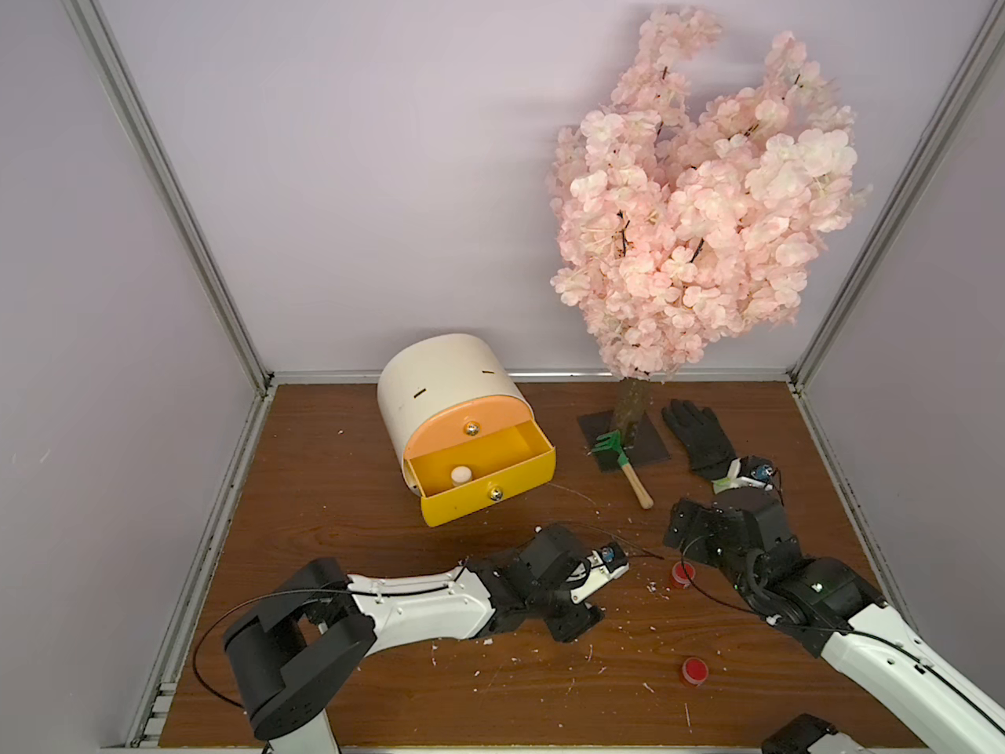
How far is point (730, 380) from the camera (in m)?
1.28
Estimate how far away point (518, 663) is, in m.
0.85
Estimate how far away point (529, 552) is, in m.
0.69
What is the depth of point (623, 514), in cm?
101.3
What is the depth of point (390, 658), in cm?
86.0
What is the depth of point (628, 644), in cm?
86.9
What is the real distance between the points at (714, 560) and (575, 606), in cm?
19.4
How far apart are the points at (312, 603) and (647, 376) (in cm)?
61.4
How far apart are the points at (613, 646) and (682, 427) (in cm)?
46.5
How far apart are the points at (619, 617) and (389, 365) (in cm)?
55.2
